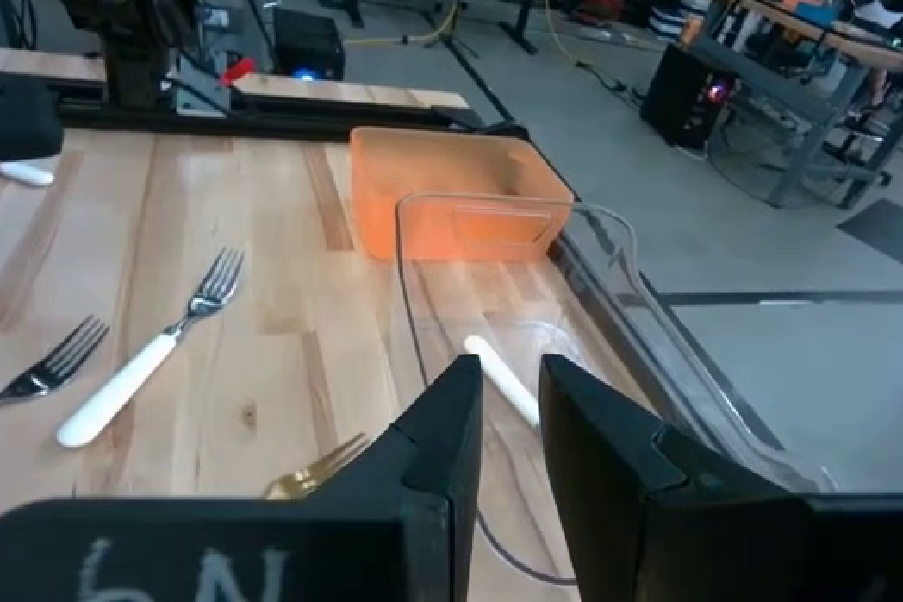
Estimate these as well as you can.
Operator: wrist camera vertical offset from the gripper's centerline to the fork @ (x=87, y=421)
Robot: down 11.5 centimetres
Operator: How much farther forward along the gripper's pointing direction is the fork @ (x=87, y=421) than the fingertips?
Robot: approximately 15.5 centimetres
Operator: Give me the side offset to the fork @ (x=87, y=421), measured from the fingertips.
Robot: left 21.3 centimetres
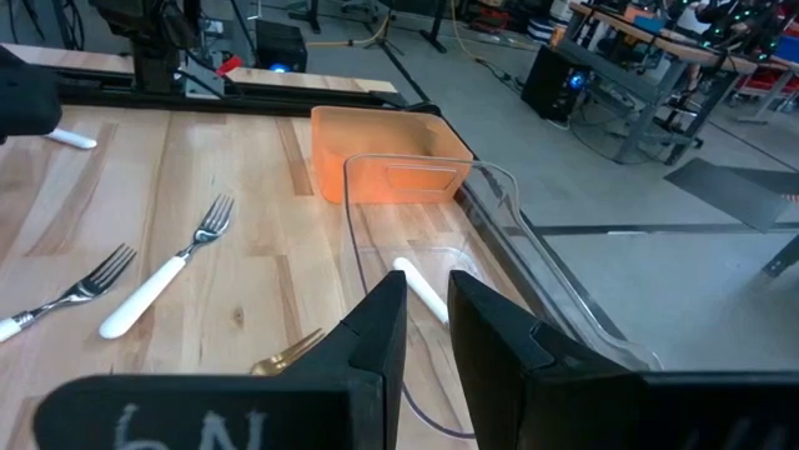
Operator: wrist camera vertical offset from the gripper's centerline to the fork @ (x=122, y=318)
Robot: down 11.5 centimetres
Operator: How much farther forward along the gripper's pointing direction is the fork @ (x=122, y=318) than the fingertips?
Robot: approximately 15.6 centimetres
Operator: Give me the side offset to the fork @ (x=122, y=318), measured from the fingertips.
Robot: left 21.2 centimetres
